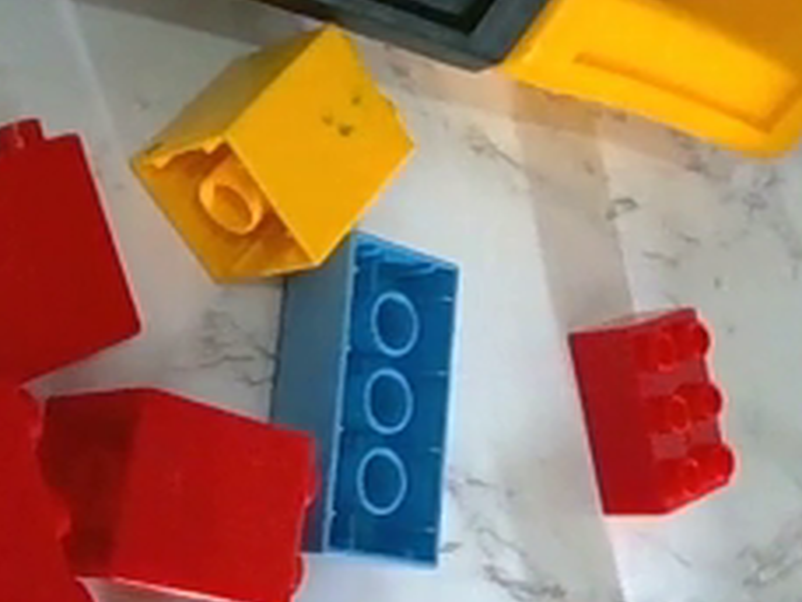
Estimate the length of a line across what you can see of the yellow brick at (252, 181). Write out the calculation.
Actual span ~ 4.8 cm
Opposite edges: (184, 233), (377, 88)
Apparent span = sqrt((377 - 184)**2 + (233 - 88)**2) = 241 px
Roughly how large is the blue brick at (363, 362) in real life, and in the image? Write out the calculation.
Actual span ~ 6.2 cm
Opposite edges: (350, 549), (372, 238)
Apparent span = sqrt((372 - 350)**2 + (549 - 238)**2) = 312 px
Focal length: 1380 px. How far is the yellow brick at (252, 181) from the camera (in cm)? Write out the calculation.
Depth = focal length * actual span / apparent span = 1380 * 4.8 / 241 = 27.5 cm
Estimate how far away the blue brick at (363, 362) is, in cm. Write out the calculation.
Depth = focal length * actual span / apparent span = 1380 * 6.2 / 312 = 27.4 cm
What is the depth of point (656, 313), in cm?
36.8
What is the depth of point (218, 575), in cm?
23.0
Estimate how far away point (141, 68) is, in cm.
27.5
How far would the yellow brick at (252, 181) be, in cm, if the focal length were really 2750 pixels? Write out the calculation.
Depth = focal length * actual span / apparent span = 2750 * 4.8 / 241 = 54.8 cm
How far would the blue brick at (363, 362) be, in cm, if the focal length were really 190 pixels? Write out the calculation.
Depth = focal length * actual span / apparent span = 190 * 6.2 / 312 = 3.8 cm
